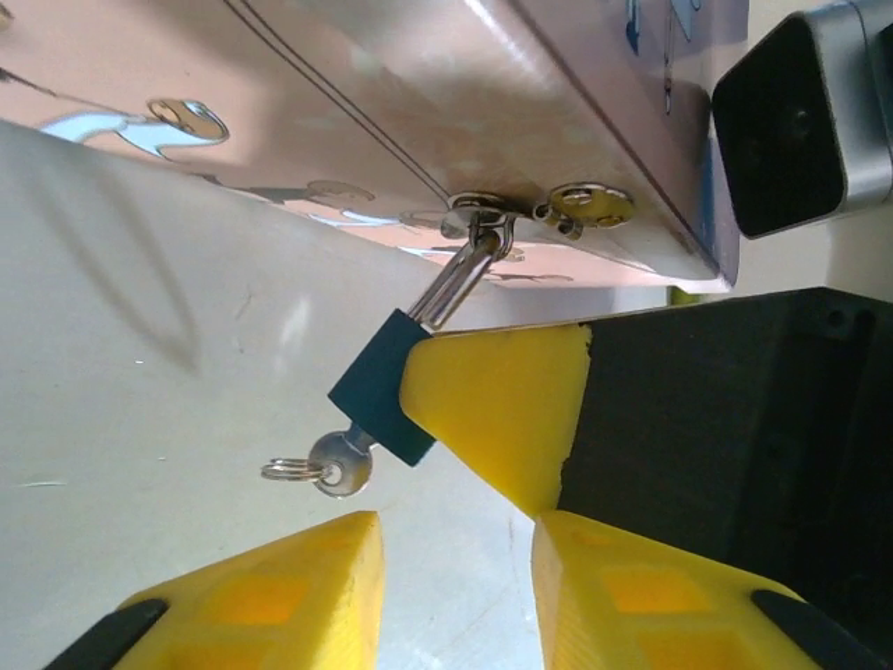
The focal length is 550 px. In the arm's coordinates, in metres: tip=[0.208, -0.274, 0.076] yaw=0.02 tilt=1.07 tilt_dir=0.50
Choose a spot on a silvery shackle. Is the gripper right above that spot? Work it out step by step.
Silvery shackle: pixel (449, 292)
Spot straight below the gripper: (231, 484)
Offset right in the image ≈ 0.017 m
Offset up in the image ≈ 0.044 m
Image right, in the arm's axes = (cos(yaw), sin(yaw)) = (cos(0.02), sin(0.02)) = (1.000, 0.020)
Image up, in the arm's axes = (-sin(yaw), cos(yaw)) = (-0.020, 1.000)
Move = offset right × image right + offset up × image up = 0.017 × (1.000, 0.020) + 0.044 × (-0.020, 1.000) = (0.016, 0.044) m
New position = tip + move = (0.208, -0.274) + (0.016, 0.044) = (0.224, -0.230) m
Length of the move = √(0.016² + 0.044²) = 0.047 m
Lined up (within 0.02 m)? 0.047 ≥ 0.02, so no
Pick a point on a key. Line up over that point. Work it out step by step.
Key: pixel (342, 462)
Spot straight below the gripper: (231, 484)
Offset right in the image ≈ 0.008 m
Offset up in the image ≈ 0.008 m
Image right, in the arm's axes = (cos(yaw), sin(yaw)) = (cos(0.02), sin(0.02)) = (1.000, 0.020)
Image up, in the arm's axes = (-sin(yaw), cos(yaw)) = (-0.020, 1.000)
Move = offset right × image right + offset up × image up = 0.008 × (1.000, 0.020) + 0.008 × (-0.020, 1.000) = (0.008, 0.008) m
New position = tip + move = (0.208, -0.274) + (0.008, 0.008) = (0.216, -0.266) m
Length of the move = √(0.008² + 0.008²) = 0.011 m
Lined up already (within 0.02 m)? 0.011 < 0.02, so yes
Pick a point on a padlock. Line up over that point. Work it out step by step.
Padlock: pixel (374, 395)
Spot straight below the gripper: (231, 484)
Offset right in the image ≈ 0.007 m
Offset up in the image ≈ 0.023 m
Image right, in the arm's axes = (cos(yaw), sin(yaw)) = (cos(0.02), sin(0.02)) = (1.000, 0.020)
Image up, in the arm's axes = (-sin(yaw), cos(yaw)) = (-0.020, 1.000)
Move = offset right × image right + offset up × image up = 0.007 × (1.000, 0.020) + 0.023 × (-0.020, 1.000) = (0.007, 0.023) m
New position = tip + move = (0.208, -0.274) + (0.007, 0.023) = (0.215, -0.251) m
Length of the move = √(0.007² + 0.023²) = 0.024 m
Lined up already (within 0.02 m)? 0.024 ≥ 0.02, so no
